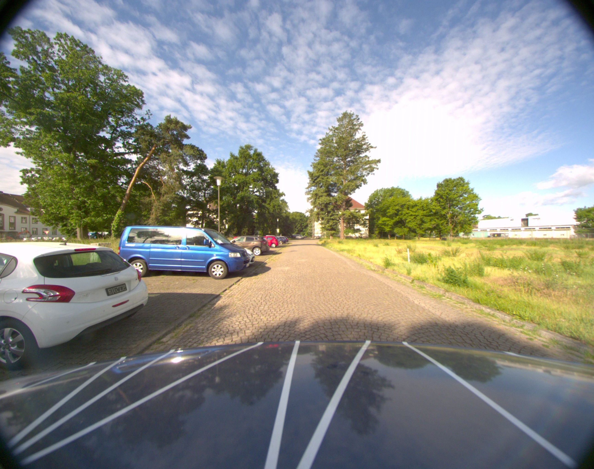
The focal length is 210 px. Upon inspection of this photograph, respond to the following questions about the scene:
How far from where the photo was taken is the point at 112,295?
3272mm

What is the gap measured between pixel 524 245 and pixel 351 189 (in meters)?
26.2

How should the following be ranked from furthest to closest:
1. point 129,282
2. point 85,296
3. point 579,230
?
point 579,230 > point 129,282 > point 85,296

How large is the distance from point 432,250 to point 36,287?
2460 centimetres

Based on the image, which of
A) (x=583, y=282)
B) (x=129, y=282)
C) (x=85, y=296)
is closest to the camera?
(x=85, y=296)

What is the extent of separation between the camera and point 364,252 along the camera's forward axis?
690 inches

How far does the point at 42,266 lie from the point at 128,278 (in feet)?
3.60

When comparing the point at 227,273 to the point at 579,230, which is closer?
the point at 227,273

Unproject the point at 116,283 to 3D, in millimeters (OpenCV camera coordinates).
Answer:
(-2942, 753, 3373)

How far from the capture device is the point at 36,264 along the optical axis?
9.11 feet

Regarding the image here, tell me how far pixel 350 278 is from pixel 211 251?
209 inches

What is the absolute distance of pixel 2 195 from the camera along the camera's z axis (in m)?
71.6

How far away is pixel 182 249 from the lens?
762 centimetres

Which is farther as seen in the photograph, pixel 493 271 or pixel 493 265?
pixel 493 265

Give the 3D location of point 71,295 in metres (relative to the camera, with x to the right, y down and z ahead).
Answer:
(-2.99, 0.77, 2.75)

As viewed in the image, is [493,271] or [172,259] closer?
[172,259]

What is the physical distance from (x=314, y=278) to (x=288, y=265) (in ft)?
13.0

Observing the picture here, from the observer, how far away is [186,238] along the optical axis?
7.88 metres

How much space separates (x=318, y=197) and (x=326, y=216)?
487 centimetres

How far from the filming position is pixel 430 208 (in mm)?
41834

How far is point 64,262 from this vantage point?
3.00m

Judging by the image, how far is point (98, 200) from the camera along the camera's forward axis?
28134mm

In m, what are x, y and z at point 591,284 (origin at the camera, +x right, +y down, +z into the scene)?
(9.19, 1.48, 6.53)
